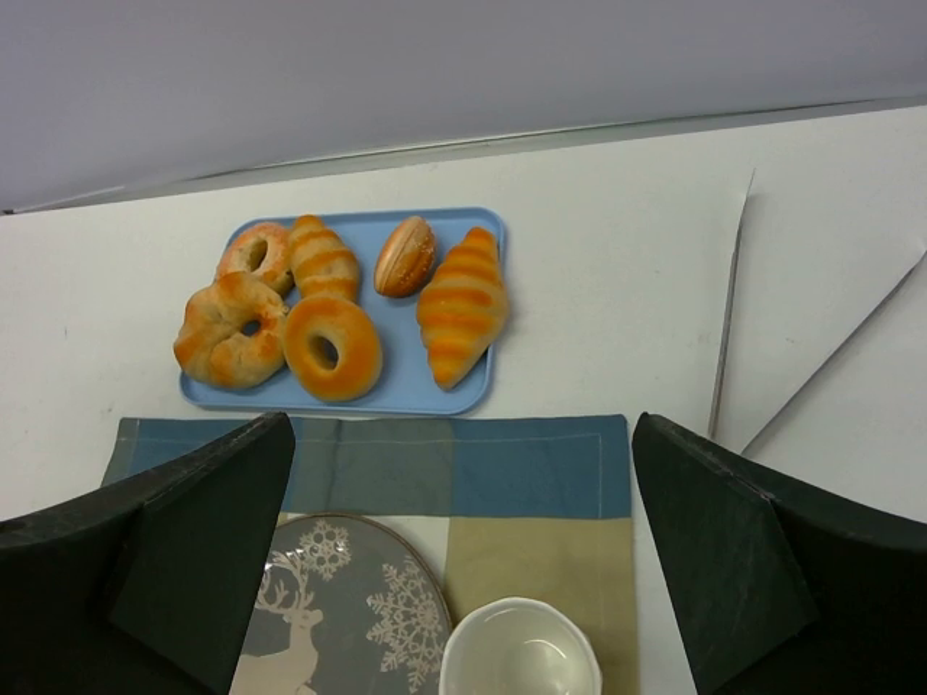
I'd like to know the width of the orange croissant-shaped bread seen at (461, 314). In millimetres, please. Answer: 74 mm
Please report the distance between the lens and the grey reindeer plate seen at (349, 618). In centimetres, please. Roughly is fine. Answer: 42 cm
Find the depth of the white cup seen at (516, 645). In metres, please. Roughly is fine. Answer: 0.35 m
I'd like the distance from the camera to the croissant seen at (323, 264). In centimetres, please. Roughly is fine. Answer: 54 cm
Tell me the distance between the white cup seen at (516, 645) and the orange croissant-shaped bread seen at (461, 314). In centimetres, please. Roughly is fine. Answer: 24 cm
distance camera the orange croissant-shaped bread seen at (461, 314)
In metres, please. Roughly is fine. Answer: 0.47 m
